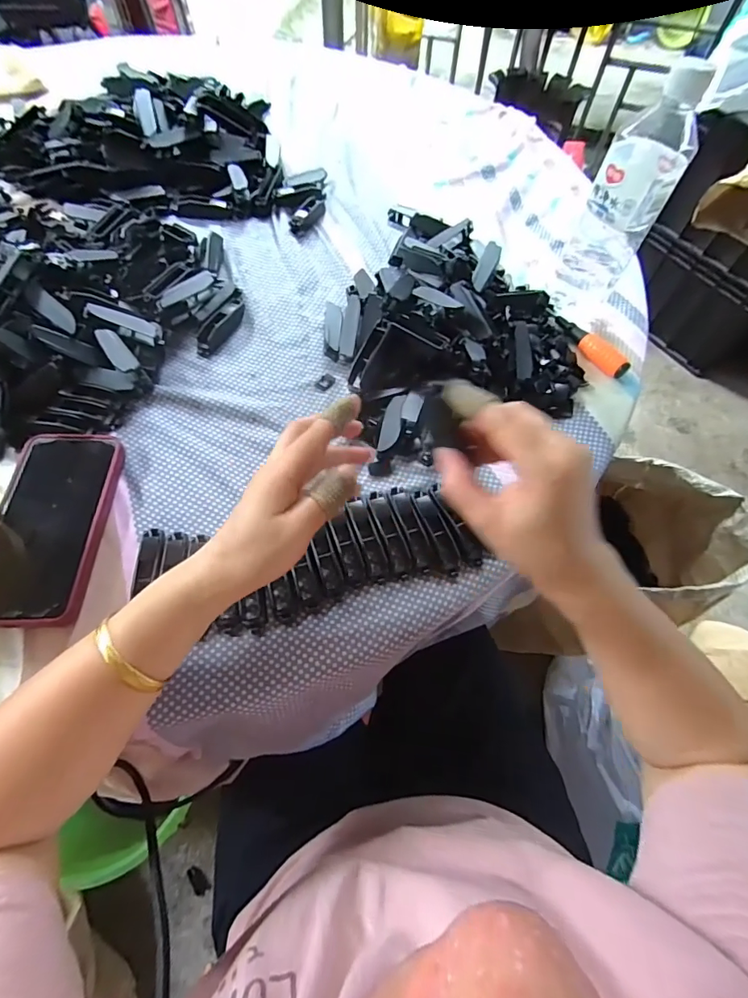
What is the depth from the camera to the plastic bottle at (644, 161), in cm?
42.1
